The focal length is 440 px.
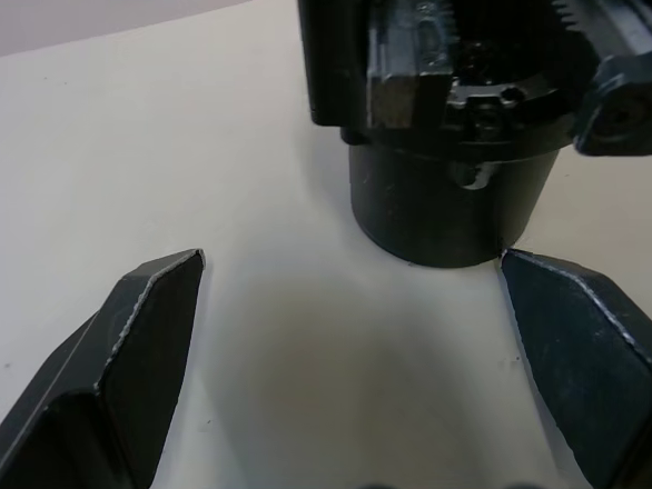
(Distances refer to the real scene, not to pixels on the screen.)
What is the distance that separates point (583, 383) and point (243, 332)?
6.6 cm

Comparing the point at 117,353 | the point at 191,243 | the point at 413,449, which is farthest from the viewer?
the point at 191,243

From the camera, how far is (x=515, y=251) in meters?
0.094

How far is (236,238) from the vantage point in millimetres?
114

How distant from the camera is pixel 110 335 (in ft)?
0.211

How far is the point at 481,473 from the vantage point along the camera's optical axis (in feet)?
0.267

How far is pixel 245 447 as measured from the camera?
0.276 feet

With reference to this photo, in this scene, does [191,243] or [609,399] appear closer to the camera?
[609,399]

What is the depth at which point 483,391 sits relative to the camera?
9.0 centimetres

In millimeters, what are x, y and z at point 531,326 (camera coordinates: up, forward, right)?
(-16, 86, 40)

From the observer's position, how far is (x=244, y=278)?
0.107 meters

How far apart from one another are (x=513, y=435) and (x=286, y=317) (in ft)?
0.168

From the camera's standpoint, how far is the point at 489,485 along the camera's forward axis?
0.264 ft

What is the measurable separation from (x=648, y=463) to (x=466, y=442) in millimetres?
30

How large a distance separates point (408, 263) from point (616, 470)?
56 mm

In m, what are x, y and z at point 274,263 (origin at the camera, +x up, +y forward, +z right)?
(-0.005, 0.109, -0.013)

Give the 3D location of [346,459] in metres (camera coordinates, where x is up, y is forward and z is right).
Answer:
(-0.040, 0.083, 0.004)

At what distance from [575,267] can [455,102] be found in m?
0.038

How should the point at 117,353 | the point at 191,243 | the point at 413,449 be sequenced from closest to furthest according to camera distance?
the point at 117,353, the point at 413,449, the point at 191,243

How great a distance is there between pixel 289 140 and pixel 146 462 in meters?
0.092

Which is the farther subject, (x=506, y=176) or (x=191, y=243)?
(x=191, y=243)

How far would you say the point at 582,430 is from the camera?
7.0 centimetres

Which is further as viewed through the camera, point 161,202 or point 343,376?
point 161,202
